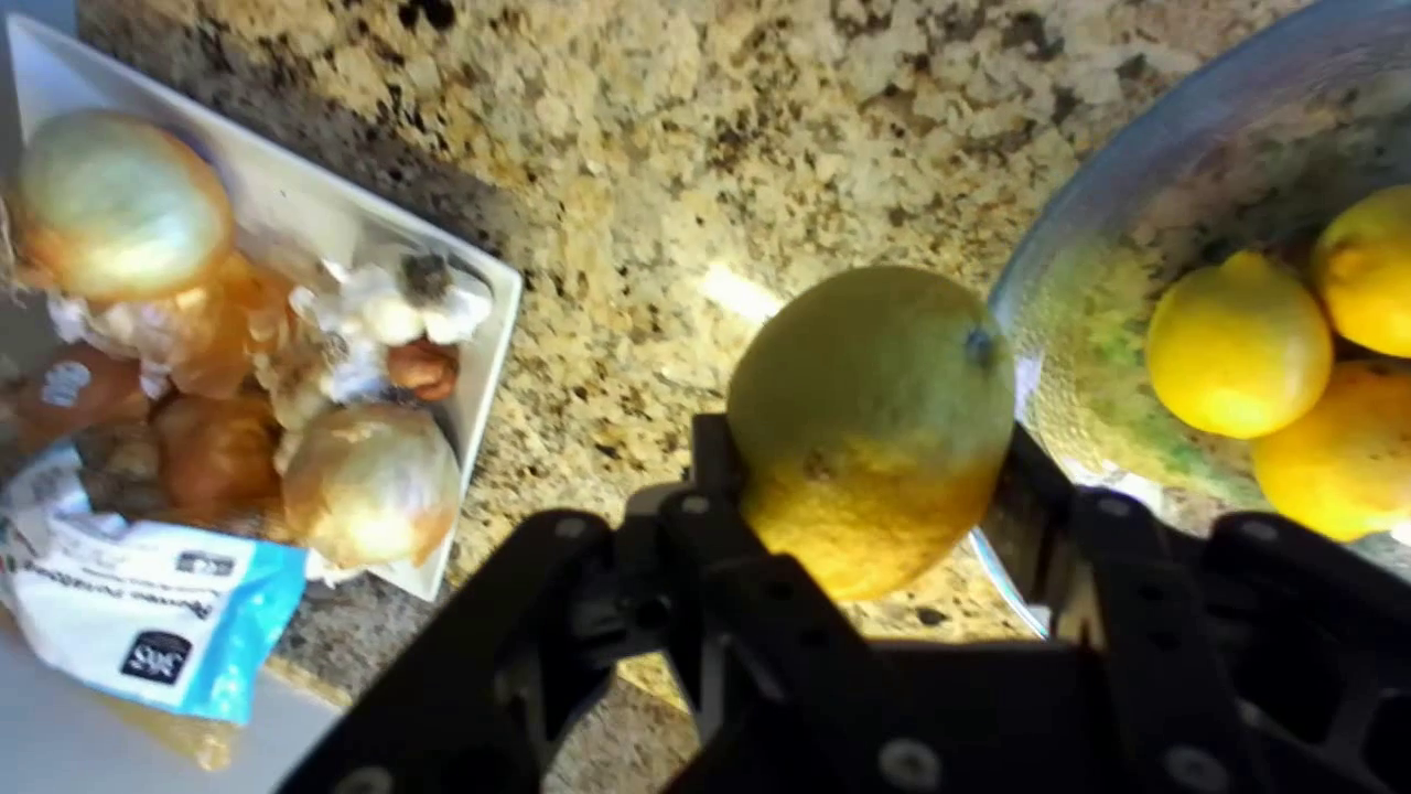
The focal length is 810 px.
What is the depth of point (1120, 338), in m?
0.350
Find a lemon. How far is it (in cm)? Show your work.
Position in the image: (1237, 334)
Edges: (1197, 271), (1276, 429)
Apparent span = sqrt((1276 - 1197)^2 + (429 - 271)^2) = 177 px
Actual span: about 6.3 cm
Distance = focal length * actual span / apparent span = 810 * 6.3 / 177 = 28.8 cm
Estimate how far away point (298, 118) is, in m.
0.405
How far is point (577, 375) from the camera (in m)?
0.444
